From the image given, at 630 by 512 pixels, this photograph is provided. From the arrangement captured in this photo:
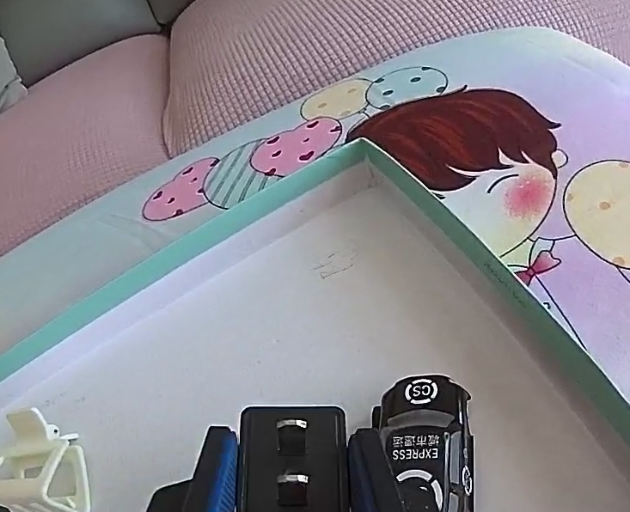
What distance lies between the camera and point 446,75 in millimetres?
338

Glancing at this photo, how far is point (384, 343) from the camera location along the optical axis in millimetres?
216

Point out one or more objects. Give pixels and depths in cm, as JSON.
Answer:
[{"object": "black box", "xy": [292, 493], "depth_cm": 10.2}, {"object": "toy car", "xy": [428, 454], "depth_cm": 14.9}]

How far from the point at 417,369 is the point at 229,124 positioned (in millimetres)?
327

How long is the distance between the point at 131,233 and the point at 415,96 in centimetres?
20.8

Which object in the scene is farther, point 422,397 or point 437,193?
point 437,193

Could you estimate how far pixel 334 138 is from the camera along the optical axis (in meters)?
0.327

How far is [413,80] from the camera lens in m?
0.348

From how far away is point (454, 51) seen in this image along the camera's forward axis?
36.3 centimetres

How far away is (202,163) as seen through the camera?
1.219 ft

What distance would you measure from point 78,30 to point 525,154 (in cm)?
83.5

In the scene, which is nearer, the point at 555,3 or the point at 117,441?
the point at 117,441

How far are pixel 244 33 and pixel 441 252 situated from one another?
0.405m

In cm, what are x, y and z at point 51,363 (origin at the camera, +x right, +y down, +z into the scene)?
(-14.7, 5.8, 26.5)

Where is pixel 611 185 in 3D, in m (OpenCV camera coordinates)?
(0.141, -0.036, 0.223)

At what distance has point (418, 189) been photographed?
23.3cm

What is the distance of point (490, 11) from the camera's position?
439 millimetres

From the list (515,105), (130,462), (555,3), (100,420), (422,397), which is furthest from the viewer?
(555,3)
